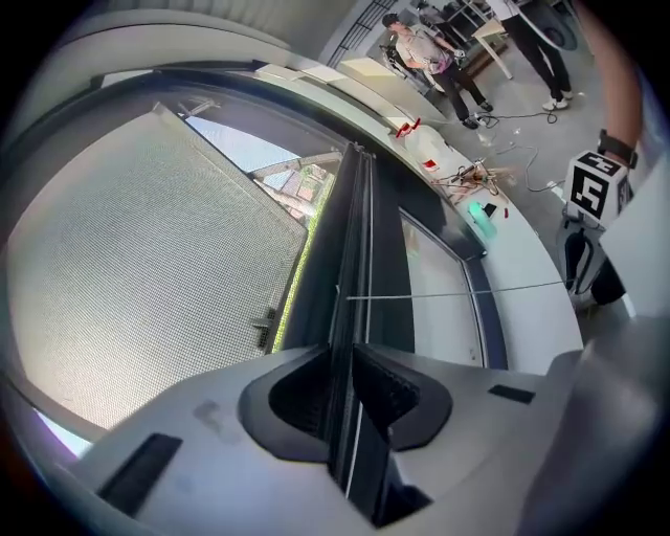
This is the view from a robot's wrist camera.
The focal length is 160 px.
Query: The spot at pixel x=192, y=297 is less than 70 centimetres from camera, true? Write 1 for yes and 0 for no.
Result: 1
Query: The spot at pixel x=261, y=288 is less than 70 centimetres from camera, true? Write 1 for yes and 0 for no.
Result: 1
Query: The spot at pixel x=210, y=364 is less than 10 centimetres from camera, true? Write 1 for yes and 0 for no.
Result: 0
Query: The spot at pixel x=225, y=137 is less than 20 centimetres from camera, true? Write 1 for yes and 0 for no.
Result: 0
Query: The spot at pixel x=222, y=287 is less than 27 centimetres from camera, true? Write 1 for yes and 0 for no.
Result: 0
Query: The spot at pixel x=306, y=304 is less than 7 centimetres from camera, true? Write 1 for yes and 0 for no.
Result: 0
